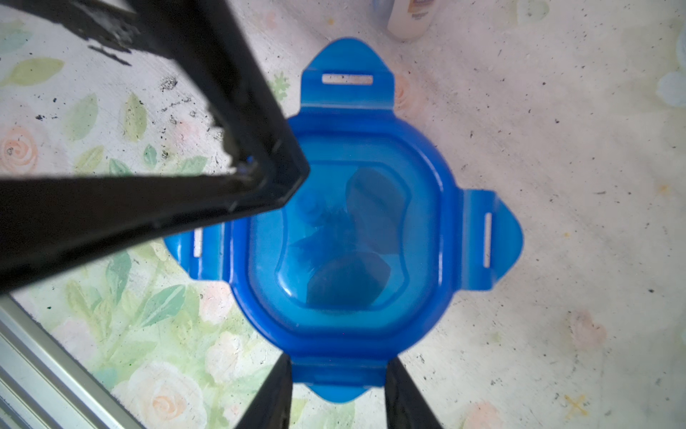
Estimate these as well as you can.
- please estimate depth for the white bottle at (409, 16)
Answer in metres. A rough figure will do. Return JSON.
- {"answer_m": 0.21}
- How far does the white bottle at (409, 16) sit to either side of the jaws, in metres? A rough figure will do. Return JSON. Count right as positive.
- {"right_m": 0.06}
